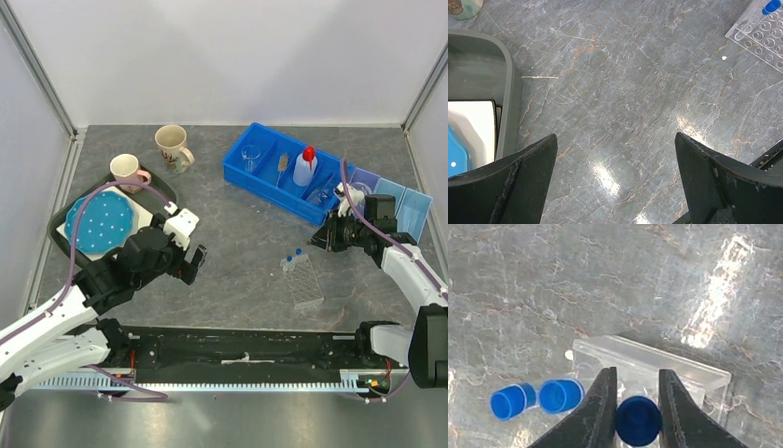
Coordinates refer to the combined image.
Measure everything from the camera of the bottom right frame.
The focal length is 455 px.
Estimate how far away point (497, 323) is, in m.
0.31
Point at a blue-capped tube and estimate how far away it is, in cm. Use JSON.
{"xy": [638, 420], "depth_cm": 11.8}
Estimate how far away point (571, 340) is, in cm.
28.0
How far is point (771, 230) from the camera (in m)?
0.21
